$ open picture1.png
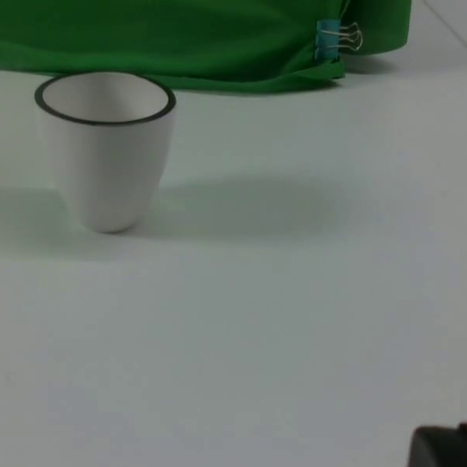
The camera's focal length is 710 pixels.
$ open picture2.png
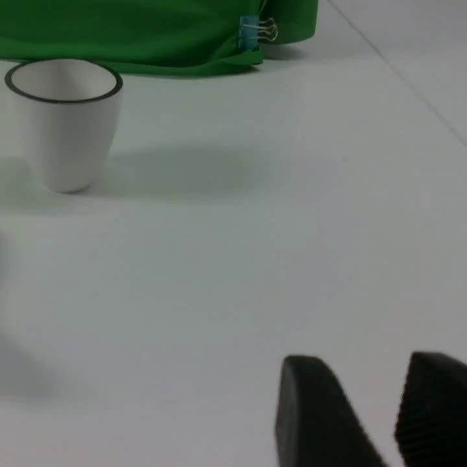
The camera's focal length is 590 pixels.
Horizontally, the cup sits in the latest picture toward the left.
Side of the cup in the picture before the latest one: left.
